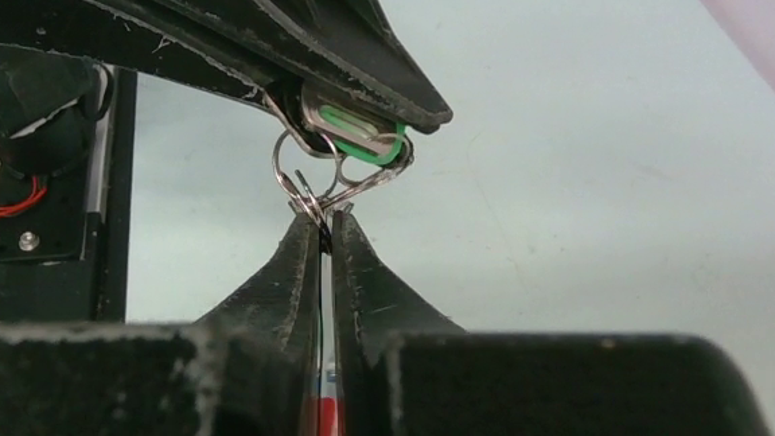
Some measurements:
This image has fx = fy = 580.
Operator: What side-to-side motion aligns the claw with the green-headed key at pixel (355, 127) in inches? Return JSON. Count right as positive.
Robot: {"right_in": 0.3}
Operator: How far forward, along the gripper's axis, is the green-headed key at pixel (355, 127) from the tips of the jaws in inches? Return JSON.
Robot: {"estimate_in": 0.5}
